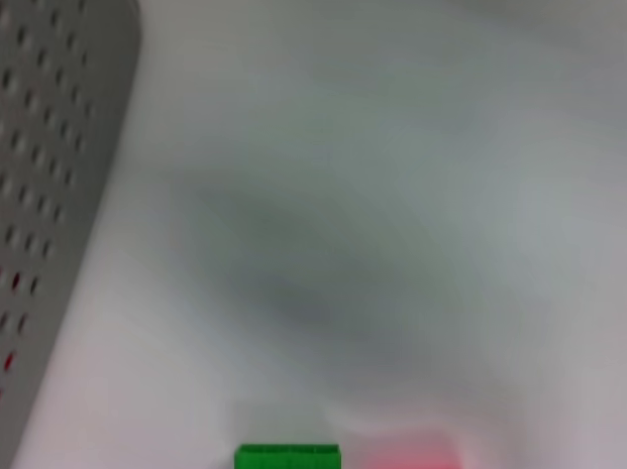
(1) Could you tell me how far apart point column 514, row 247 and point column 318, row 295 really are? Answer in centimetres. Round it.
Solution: It's about 7 cm.
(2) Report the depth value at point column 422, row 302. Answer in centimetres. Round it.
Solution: I'd estimate 21 cm.
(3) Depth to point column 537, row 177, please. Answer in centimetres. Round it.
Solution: Depth: 21 cm.
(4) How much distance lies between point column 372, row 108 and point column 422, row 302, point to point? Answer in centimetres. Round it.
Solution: Around 7 cm.
